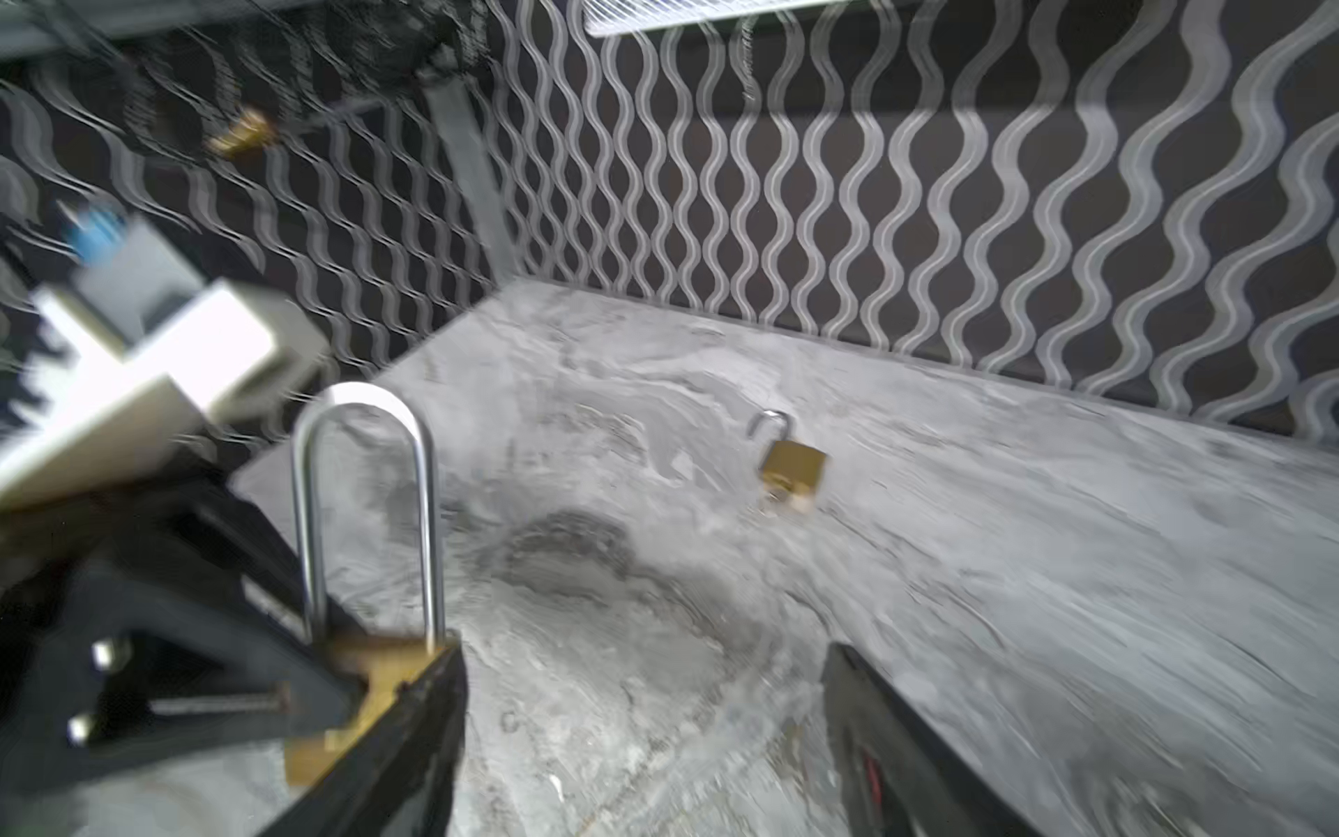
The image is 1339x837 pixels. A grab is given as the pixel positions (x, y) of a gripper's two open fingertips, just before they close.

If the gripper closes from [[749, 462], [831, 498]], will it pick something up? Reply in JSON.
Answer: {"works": true}

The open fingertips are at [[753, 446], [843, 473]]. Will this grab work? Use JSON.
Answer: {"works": true}

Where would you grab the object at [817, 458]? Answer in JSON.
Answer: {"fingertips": [[754, 460], [833, 484]]}

